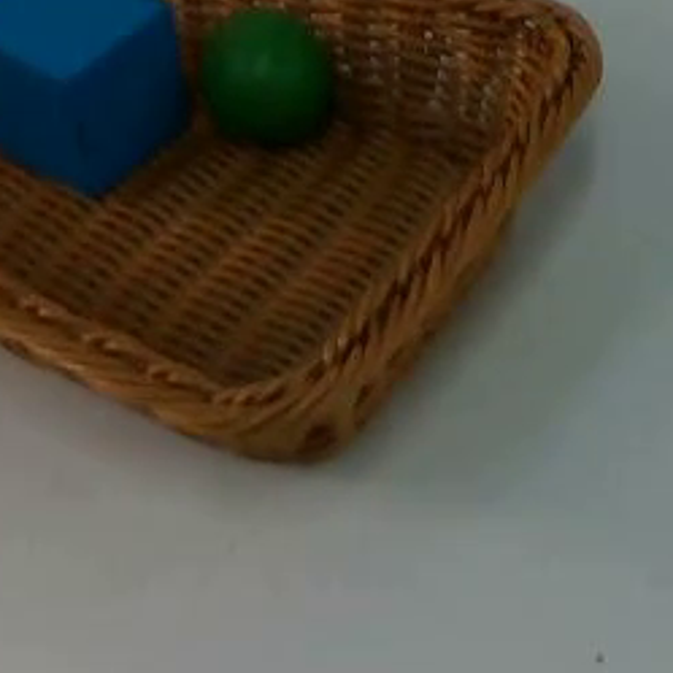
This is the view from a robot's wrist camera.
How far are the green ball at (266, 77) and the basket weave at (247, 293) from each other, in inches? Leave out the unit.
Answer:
2.9
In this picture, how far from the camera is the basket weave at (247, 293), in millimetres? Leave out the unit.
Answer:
527
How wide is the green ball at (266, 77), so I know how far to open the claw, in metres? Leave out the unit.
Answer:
0.044
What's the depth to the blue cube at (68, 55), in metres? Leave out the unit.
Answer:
0.518
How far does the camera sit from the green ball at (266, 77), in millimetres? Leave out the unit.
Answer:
543
